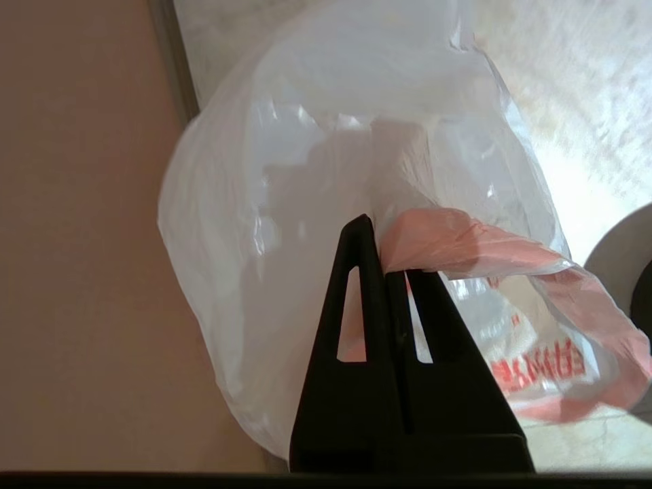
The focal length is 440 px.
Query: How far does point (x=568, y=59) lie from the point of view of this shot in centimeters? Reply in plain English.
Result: Point (x=568, y=59) is at a depth of 51.1 cm.
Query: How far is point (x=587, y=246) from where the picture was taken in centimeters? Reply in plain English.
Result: In camera coordinates, point (x=587, y=246) has a depth of 52.9 cm.
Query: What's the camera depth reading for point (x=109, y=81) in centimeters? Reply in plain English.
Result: The distance between the camera and point (x=109, y=81) comes out to 43.8 cm.
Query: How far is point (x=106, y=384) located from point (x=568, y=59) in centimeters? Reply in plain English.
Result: A straight line from point (x=106, y=384) to point (x=568, y=59) would be 58.3 cm long.
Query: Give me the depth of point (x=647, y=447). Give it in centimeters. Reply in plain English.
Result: From the viewpoint of this photo, point (x=647, y=447) is 51.9 cm away.
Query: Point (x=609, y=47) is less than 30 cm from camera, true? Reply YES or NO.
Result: NO.
